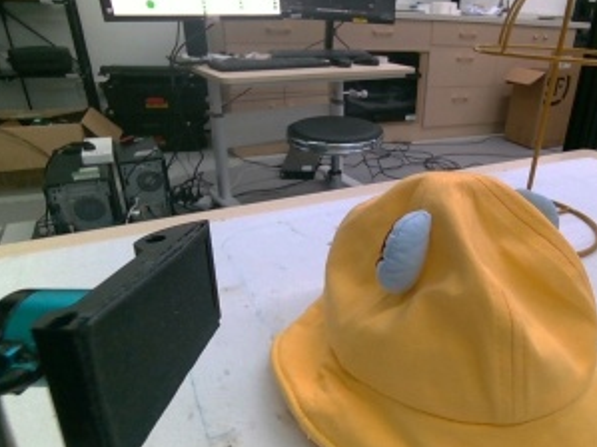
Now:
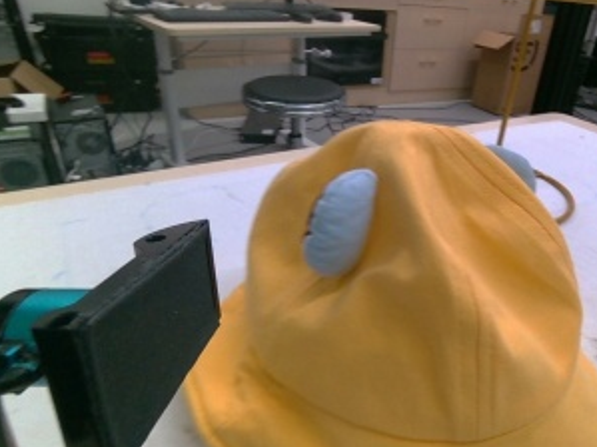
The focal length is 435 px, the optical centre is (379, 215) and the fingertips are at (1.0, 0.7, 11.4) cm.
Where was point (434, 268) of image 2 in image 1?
[477, 286]
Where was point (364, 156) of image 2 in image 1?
[420, 201]
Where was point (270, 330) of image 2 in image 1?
[347, 336]
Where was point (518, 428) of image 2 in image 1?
[546, 414]
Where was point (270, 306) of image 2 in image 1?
[346, 317]
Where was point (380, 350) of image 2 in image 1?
[436, 350]
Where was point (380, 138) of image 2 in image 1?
[432, 186]
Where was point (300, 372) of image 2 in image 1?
[372, 368]
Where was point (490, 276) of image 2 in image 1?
[521, 293]
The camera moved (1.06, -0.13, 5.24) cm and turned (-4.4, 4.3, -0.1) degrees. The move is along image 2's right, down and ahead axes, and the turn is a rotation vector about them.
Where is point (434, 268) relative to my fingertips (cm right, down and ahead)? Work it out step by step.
Match in image 1: (477, 286)
Lens distortion: small
With the camera's turn undone = (477, 286) rotated by (4.4, -4.3, 0.1) degrees = (442, 251)
Disparity in y = 251 - 268 = -17 px
Pixels from centre = 251 - 215 = 36 px
Depth = (focal length × move down - pixels from centre × move ahead) / disparity = (435 × (-0.13) - 36 × 5.24) / (-17) = (-56.55 - 188.64) / (-17) = -245.19 / (-17) = 14.4 cm
Right of the camera = (x - centre x) × depth / focal length = (434 - 379) × 14.4 / 435 = 1.8 cm
Down from the camera = (y - centre y) × depth / focal length = (268 - 215) × 14.4 / 435 = 1.8 cm
Offset = (right, down, depth) - fingertips = (1.8, 1.8, 14.4) - (1.0, 0.7, 11.4) = (0.8, 1.1, 3.0) cm
Would the fingertips close on that exact spot? no
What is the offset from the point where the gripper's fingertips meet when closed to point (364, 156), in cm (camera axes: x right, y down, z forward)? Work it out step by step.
Match in image 1: (420, 201)
Lens distortion: small
With the camera's turn undone = (420, 201) rotated by (4.4, -4.3, 0.1) degrees = (387, 168)
Disparity in x = 387 - 364 = 23 px
Pixels from centre = 387 - 379 = 8 px
Depth = (focal length × move right - pixels from centre × move ahead) / disparity = (435 × 1.06 - 8 × 5.24) / 23 = (461.1 - 41.92) / 23 = 419.18 / 23 = 18.2 cm
Right of the camera = (x - centre x) × depth / focal length = (364 - 379) × 18.2 / 435 = -0.6 cm
Down from the camera = (y - centre y) × depth / focal length = (156 - 215) × 18.2 / 435 = -2.5 cm
Offset = (right, down, depth) - fingertips = (-0.6, -2.5, 18.2) - (1.0, 0.7, 11.4) = (-1.6, -3.2, 6.8) cm
Would the fingertips close on that exact spot? no
